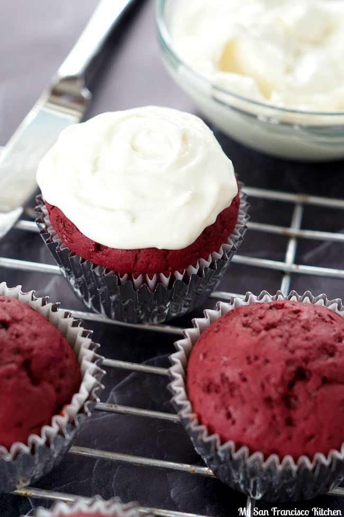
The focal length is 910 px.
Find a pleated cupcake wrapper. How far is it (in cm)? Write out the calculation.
Pixel: (143, 286)
Edge pixels: (62, 272), (219, 280)
Span in the image = √((219 − 62)² + (280 − 272)²) = 157 px
Actual span ≈ 5.3 cm
Depth = focal length × actual span ÷ span in the image = 910 × 5.3 ÷ 157 = 30.7 cm
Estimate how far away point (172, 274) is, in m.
0.30
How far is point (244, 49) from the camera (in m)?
0.36
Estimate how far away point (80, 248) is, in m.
0.30
